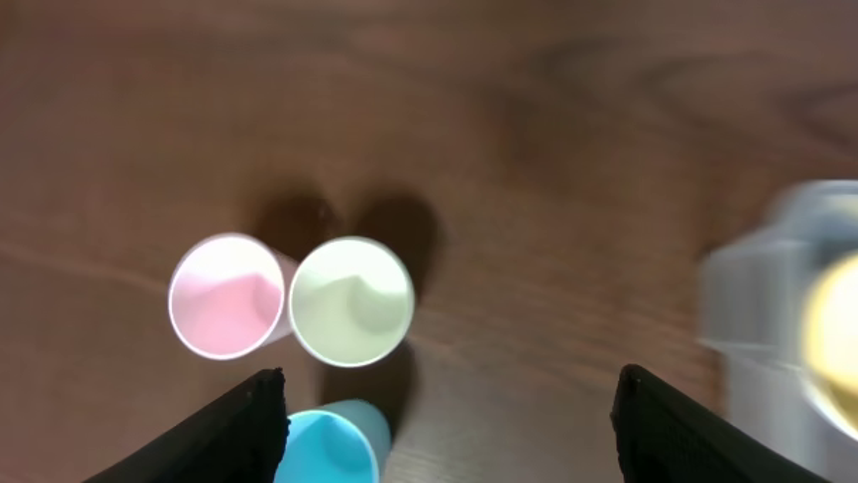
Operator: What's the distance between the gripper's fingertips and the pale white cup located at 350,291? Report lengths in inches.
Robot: 9.3
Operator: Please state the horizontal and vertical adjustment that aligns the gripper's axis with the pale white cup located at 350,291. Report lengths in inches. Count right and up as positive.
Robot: -2.5, -4.3
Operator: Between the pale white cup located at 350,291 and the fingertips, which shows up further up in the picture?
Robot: the pale white cup located at 350,291
